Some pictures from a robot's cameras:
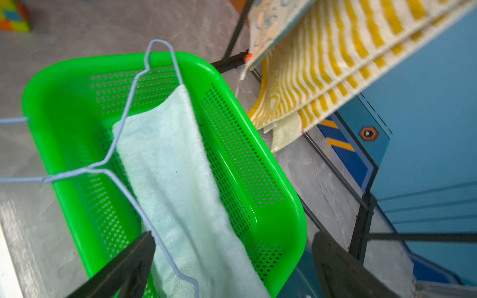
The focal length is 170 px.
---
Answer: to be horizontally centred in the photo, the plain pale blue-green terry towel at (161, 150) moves right.
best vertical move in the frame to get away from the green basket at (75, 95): down
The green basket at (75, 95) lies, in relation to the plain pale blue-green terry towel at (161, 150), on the left side of it in the image.
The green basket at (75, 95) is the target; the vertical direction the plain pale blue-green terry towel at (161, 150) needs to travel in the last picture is up.
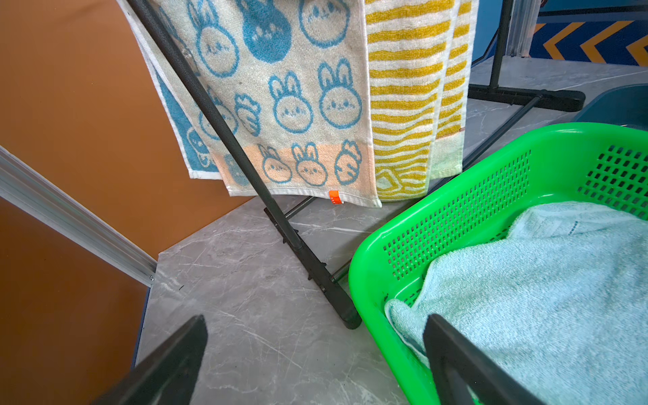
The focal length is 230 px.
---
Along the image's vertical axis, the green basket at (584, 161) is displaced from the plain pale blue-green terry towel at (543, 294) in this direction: up.
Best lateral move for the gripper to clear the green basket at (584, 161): left.
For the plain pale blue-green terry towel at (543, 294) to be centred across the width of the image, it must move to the left.
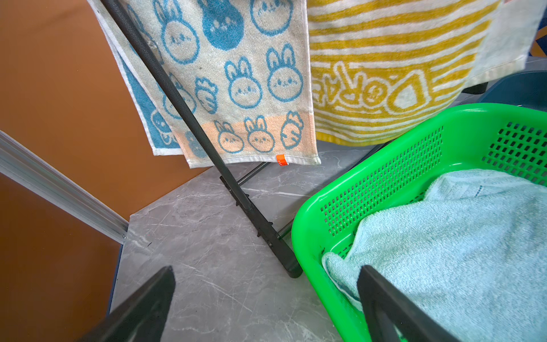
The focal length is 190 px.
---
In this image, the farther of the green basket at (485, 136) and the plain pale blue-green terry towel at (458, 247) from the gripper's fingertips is the green basket.
